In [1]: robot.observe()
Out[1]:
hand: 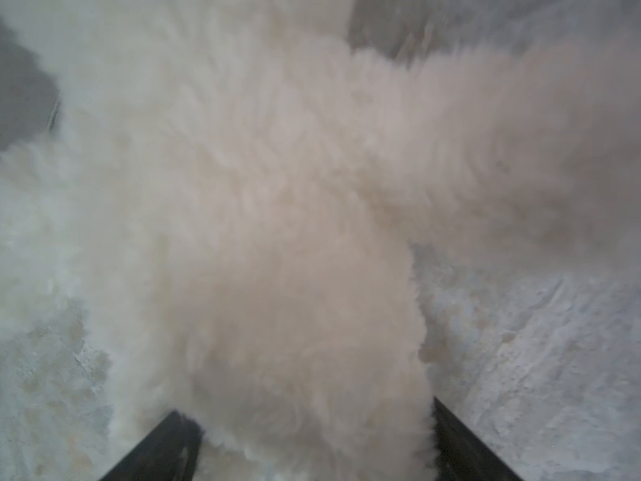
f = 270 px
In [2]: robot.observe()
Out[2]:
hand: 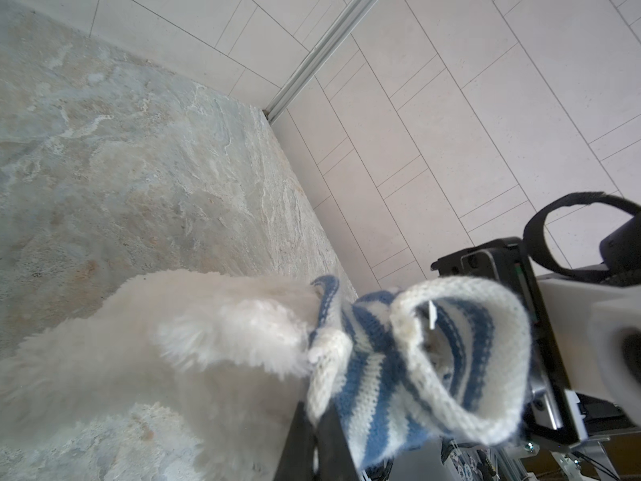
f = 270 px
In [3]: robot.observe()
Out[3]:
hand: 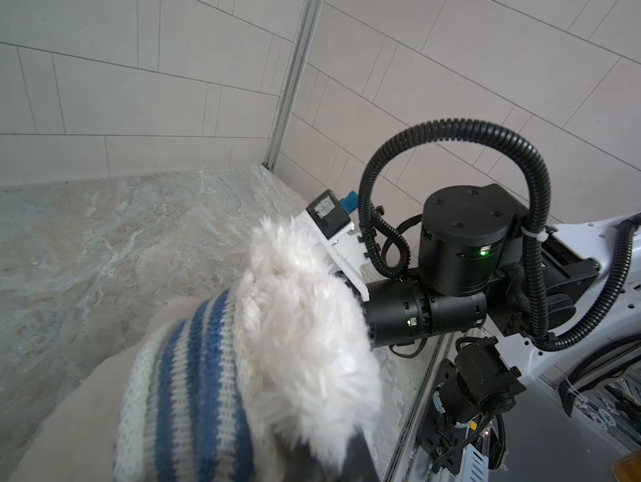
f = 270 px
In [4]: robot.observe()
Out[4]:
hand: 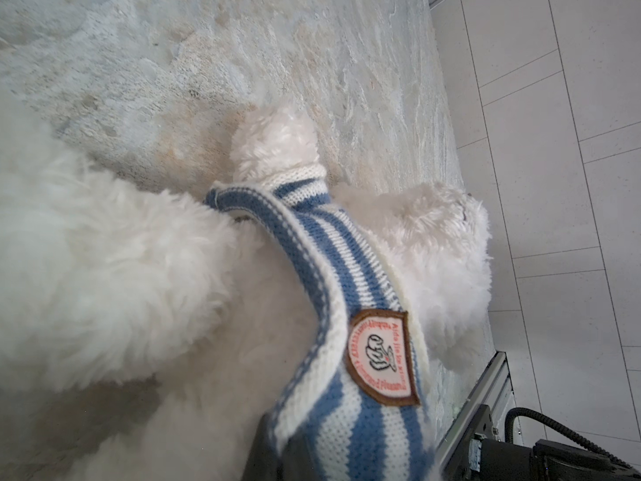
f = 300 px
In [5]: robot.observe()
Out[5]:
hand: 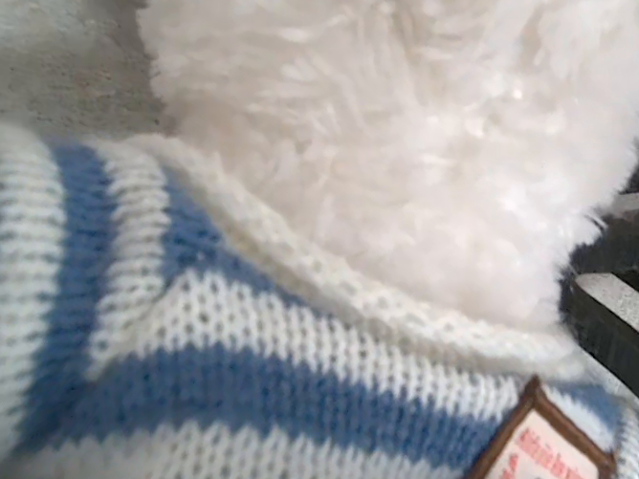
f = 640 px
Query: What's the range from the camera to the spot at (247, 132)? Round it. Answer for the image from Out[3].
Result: 82 cm
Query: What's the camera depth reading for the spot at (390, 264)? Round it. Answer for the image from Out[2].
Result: 75 cm
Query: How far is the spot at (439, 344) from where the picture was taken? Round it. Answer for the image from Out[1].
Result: 13 cm
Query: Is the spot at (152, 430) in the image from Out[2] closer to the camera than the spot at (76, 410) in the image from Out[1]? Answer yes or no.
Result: No
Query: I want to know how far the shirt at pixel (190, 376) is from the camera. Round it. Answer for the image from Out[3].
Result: 8 cm
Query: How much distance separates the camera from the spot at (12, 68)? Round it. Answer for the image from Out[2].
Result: 34 cm
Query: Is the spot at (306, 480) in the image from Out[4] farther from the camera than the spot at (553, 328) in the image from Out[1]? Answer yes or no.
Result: No
